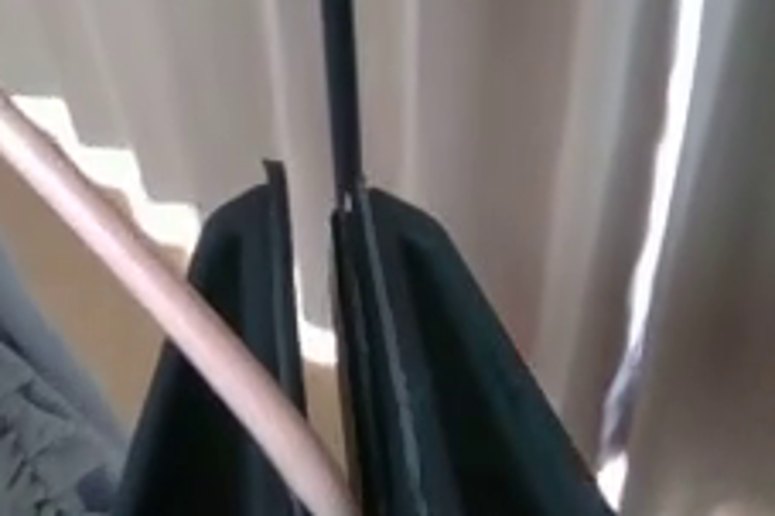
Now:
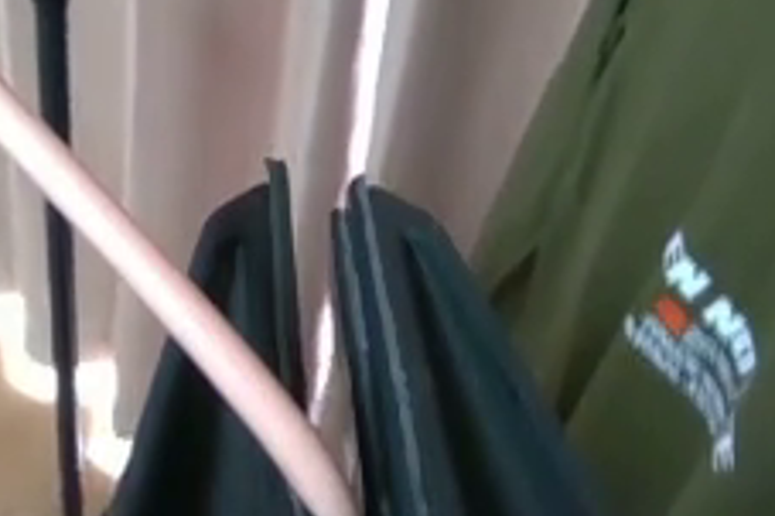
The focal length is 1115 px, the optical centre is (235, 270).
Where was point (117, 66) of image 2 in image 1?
[399, 23]
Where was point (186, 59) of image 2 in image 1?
[474, 10]
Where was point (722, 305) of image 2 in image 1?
out of view
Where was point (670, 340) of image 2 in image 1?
out of view
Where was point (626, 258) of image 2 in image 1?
out of view
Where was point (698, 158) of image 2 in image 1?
out of view
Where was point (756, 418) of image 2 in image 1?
out of view
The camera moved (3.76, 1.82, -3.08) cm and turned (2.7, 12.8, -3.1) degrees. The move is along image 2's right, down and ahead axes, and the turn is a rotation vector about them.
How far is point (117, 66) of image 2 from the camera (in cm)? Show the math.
Same point in image 1: (399, 23)
Lens distortion: small
With the camera's turn undone = (399, 23) rotated by (-2.7, -12.8, 3.1) degrees = (160, 82)
Shift in x = 160 - 117 = 43 px
Pixels from centre = 160 - 235 = -75 px
Depth = (focal length * move right - pixels from centre * move ahead) / shift = (1115 * 3.76 - (-75) * (-3.08)) / 43 = (4192.4 - 231) / 43 = 3961.4 / 43 = 92.1 cm
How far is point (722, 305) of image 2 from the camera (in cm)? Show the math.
Same point in image 1: out of view, so can't triangulate
Estimated depth ≈ 47.3 cm
